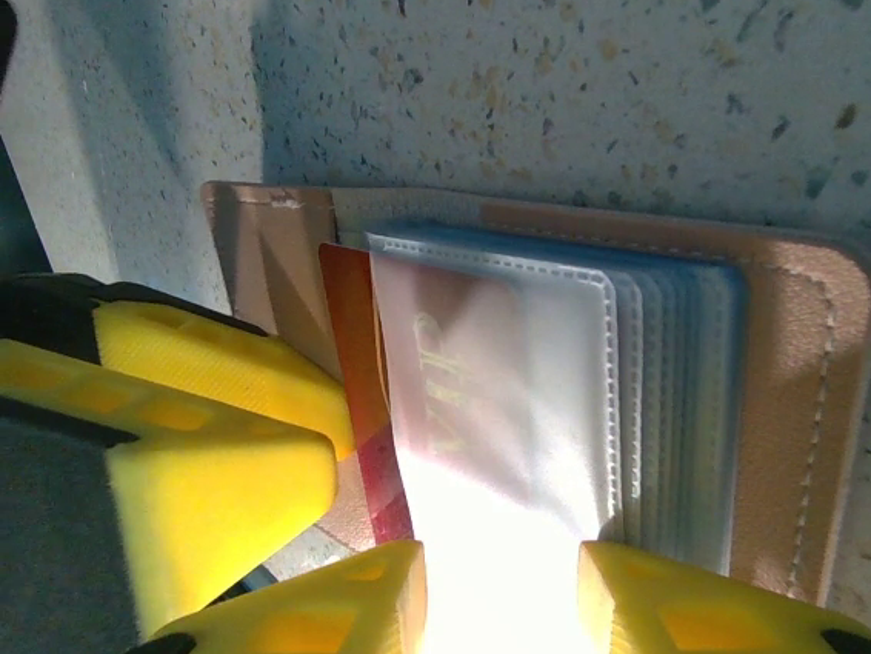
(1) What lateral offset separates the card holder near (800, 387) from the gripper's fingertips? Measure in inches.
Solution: Right: 1.4 inches.
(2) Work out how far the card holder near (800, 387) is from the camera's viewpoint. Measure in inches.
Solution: 2.8 inches.
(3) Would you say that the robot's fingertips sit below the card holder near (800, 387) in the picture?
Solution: Yes.
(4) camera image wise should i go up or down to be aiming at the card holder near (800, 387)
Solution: Up.
